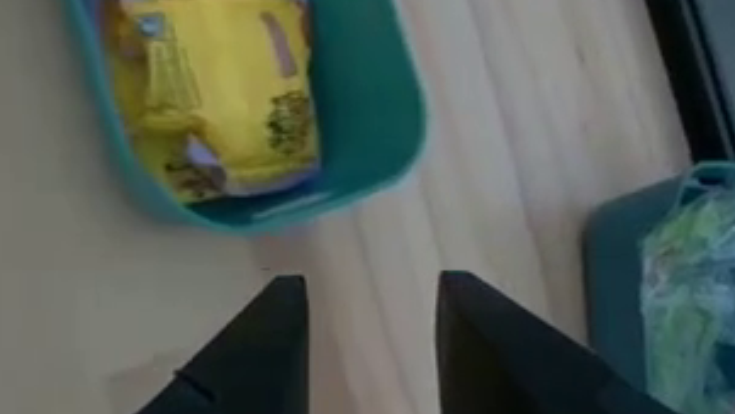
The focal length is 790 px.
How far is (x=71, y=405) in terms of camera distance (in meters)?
0.254

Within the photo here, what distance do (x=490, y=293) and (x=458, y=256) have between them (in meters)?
0.257

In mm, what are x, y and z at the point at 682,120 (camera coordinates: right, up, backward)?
(172, 48, -456)

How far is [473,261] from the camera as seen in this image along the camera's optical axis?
1.177 ft

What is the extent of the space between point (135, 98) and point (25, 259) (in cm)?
6.5

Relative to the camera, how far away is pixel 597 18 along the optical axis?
432 mm

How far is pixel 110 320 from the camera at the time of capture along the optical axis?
265 mm

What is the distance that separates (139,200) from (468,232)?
15.0 centimetres

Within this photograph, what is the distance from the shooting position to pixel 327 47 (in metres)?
0.299

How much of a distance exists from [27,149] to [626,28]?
1.062ft

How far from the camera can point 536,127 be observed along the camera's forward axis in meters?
0.393

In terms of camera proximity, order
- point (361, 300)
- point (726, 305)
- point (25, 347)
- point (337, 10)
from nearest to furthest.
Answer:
1. point (25, 347)
2. point (337, 10)
3. point (361, 300)
4. point (726, 305)

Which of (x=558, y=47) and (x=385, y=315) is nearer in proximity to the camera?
(x=385, y=315)

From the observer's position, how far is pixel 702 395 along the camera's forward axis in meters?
0.375

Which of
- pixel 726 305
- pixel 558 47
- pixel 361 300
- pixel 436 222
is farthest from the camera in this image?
pixel 558 47

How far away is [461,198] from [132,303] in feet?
0.512

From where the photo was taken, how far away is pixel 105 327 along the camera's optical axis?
0.264 metres

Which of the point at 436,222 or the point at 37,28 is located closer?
the point at 37,28

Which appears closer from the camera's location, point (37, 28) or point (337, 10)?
point (37, 28)

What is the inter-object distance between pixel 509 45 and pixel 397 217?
4.47 inches

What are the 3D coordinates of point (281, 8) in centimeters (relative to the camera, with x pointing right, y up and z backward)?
(-3.2, 7.2, -28.4)

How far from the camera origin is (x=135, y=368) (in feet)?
0.879

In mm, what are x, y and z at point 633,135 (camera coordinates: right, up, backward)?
(138, 38, -432)
